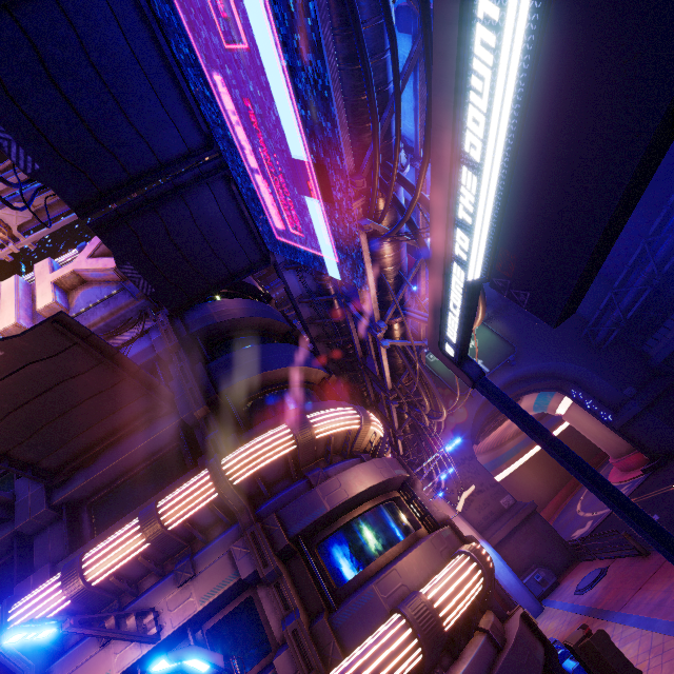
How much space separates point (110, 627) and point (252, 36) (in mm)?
11045

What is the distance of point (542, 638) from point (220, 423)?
978cm

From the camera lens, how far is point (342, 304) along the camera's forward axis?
13125 mm

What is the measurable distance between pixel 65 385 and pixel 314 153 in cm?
820

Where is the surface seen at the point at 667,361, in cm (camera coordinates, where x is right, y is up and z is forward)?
(2732, -205, 2789)

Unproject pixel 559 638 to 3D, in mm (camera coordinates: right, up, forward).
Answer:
(9671, -13101, 14633)

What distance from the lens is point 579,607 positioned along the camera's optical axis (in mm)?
15750

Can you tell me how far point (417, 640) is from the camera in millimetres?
5996

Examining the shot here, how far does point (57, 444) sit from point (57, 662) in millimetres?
4834

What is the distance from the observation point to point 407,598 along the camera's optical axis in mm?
6535

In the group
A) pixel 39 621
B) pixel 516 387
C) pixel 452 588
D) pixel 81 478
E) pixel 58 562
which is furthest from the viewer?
pixel 516 387

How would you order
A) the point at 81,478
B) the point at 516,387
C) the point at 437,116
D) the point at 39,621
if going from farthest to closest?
the point at 516,387, the point at 81,478, the point at 39,621, the point at 437,116

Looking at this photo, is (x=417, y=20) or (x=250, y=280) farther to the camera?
(x=250, y=280)

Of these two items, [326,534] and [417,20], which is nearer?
[417,20]

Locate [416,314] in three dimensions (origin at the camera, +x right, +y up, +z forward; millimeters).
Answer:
(2431, 692, 10305)

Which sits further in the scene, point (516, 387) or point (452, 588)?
point (516, 387)

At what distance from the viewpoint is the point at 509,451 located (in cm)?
5816

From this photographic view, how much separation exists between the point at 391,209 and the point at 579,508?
1869 inches

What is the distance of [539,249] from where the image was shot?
276cm

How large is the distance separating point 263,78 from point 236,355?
25.3ft

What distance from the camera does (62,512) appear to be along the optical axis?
9641mm

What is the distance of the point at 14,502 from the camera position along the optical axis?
954 cm

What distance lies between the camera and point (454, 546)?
8.63m
